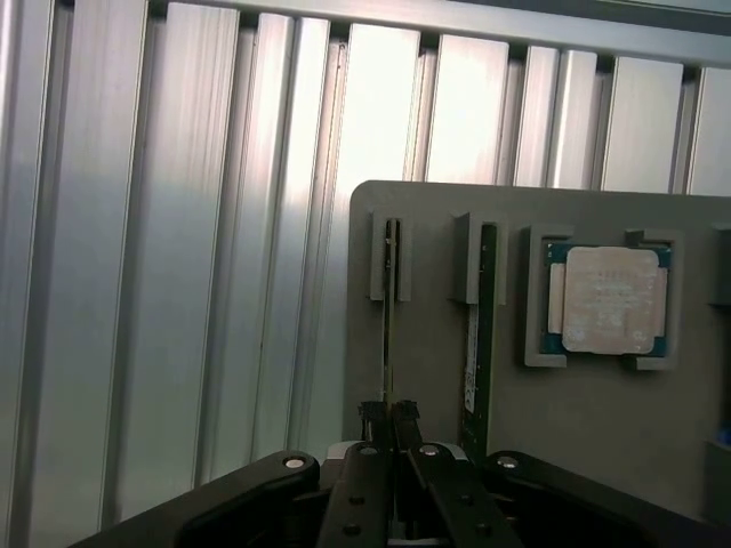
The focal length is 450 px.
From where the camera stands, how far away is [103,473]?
7.72 inches

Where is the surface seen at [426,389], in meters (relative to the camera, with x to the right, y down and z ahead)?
(0.027, 0.047, 0.192)

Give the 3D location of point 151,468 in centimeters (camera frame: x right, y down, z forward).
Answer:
(-9.4, 8.4, 19.8)

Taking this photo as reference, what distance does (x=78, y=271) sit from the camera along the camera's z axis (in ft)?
0.644

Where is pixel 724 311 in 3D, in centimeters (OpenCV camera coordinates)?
(15.9, 1.4, 19.6)

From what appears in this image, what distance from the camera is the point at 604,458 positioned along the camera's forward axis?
0.195 meters

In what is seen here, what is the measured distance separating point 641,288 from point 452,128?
104mm

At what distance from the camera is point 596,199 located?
0.194 m

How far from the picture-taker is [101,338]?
0.646 feet

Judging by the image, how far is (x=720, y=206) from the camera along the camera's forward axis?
197mm

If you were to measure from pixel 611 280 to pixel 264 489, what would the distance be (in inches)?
6.15

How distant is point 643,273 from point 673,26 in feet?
0.385

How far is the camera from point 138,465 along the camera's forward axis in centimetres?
19.8

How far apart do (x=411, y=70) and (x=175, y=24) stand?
106 millimetres

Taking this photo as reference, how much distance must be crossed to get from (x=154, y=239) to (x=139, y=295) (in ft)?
0.084

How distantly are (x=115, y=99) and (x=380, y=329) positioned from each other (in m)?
0.154

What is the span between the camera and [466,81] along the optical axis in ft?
0.656

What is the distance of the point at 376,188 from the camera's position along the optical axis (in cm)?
19.3
